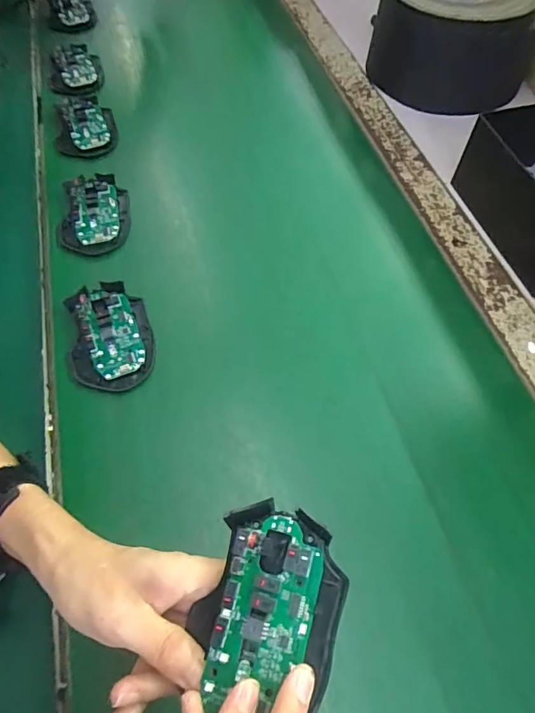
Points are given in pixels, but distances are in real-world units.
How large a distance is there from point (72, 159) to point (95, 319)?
291 mm

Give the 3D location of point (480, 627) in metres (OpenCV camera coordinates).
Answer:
(0.144, 0.183, 0.315)

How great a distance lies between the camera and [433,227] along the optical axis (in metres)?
0.520

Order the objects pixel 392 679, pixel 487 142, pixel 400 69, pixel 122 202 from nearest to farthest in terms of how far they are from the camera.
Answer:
pixel 392 679, pixel 487 142, pixel 122 202, pixel 400 69

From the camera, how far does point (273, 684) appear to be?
22.1 cm

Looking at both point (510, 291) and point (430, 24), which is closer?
point (510, 291)

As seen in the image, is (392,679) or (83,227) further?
(83,227)

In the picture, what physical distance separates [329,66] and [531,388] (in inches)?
23.01

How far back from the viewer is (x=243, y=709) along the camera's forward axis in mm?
210

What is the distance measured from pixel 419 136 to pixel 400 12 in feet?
0.510

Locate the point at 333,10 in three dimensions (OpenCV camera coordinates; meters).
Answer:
(0.130, -0.683, 0.918)

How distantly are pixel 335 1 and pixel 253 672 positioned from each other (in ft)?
3.609

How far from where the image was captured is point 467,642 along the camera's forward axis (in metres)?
0.311

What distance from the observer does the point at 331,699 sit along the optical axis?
0.987 feet

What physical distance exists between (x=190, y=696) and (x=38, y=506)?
147 mm

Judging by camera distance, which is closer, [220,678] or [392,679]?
[220,678]

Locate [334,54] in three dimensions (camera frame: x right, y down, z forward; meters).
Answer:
(0.105, -0.473, 0.728)

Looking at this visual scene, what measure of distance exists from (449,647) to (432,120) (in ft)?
2.084

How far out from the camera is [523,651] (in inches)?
12.05

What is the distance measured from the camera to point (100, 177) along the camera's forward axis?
0.563 m

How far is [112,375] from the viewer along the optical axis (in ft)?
1.362

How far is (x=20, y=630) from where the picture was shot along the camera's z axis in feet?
1.046

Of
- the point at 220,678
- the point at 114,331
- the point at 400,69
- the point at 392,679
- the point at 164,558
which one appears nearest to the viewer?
the point at 220,678
